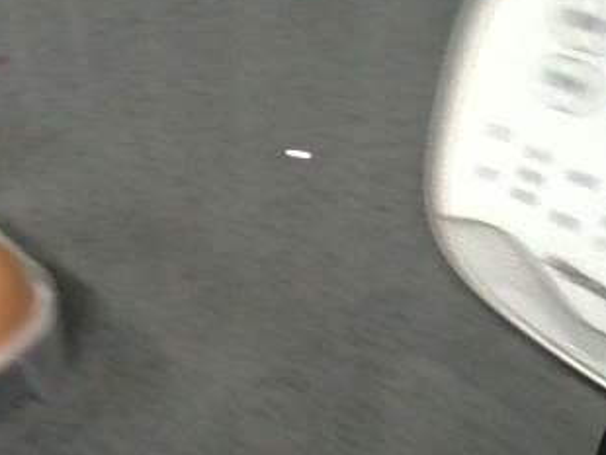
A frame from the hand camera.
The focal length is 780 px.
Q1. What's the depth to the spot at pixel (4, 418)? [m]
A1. 0.272 m

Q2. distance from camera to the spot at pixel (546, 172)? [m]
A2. 0.251 m

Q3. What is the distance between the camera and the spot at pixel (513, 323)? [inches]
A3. 12.5 in

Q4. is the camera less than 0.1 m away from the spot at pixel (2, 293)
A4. no

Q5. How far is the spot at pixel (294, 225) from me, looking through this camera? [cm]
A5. 35.7 cm

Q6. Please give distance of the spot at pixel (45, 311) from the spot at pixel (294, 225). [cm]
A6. 12.8 cm

